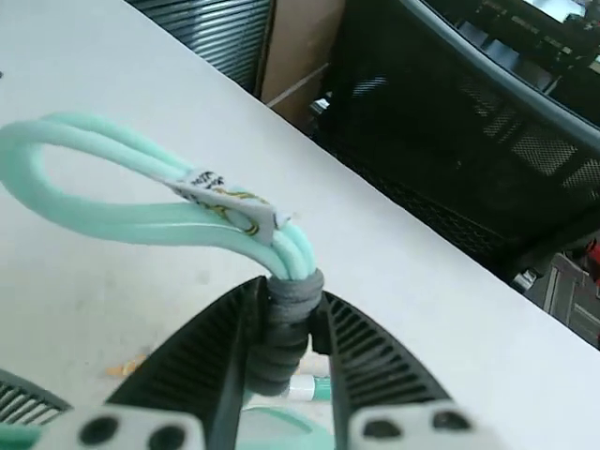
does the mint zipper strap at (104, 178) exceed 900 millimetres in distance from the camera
No.
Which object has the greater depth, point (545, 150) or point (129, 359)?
point (545, 150)
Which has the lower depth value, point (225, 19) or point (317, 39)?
point (225, 19)
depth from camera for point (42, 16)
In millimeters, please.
529
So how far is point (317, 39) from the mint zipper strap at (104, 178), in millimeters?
1281
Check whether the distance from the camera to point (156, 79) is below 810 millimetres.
Yes.
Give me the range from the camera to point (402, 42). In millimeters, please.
575
